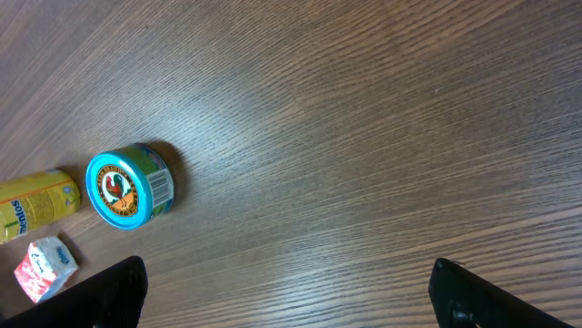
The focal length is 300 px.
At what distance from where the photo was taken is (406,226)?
0.687 feet

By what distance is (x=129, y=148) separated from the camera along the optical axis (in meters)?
0.259

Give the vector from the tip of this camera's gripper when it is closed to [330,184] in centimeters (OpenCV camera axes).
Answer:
(3.2, -1.9, 12.6)

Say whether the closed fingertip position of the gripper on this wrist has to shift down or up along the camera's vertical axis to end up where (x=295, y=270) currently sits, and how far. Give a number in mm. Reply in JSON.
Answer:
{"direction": "down", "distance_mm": 57}

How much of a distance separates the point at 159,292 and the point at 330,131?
0.265 m

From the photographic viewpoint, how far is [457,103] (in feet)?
0.585

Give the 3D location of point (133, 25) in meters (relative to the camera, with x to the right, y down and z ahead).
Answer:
(-0.130, -0.115, 0.245)

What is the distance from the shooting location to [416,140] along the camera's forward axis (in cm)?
19.2

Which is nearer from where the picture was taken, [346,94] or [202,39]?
[346,94]

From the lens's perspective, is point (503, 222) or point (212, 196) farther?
point (212, 196)

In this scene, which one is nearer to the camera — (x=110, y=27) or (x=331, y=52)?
(x=331, y=52)

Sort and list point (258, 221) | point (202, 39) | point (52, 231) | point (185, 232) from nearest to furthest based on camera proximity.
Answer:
point (202, 39)
point (258, 221)
point (185, 232)
point (52, 231)

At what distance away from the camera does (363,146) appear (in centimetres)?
20.5

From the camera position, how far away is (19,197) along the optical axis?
0.899 ft

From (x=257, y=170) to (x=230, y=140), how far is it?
0.033m

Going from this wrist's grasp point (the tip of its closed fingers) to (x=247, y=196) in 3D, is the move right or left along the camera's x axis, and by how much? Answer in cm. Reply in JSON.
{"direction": "left", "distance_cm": 3.4}

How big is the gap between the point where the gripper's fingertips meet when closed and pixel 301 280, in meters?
0.172

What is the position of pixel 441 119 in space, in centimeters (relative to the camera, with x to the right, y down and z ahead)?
(9.6, -2.7, 18.4)

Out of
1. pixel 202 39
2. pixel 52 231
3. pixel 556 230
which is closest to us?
pixel 556 230

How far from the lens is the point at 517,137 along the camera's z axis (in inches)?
6.78

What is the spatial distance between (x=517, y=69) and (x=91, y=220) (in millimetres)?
409

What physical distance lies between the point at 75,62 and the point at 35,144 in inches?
4.90

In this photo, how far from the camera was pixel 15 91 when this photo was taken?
32.1 centimetres

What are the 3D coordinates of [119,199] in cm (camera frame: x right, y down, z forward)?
(-14.9, 3.2, 25.9)

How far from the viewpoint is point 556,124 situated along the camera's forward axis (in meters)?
0.164

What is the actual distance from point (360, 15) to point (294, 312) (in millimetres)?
244

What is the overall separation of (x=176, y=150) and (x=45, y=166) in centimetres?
19.5
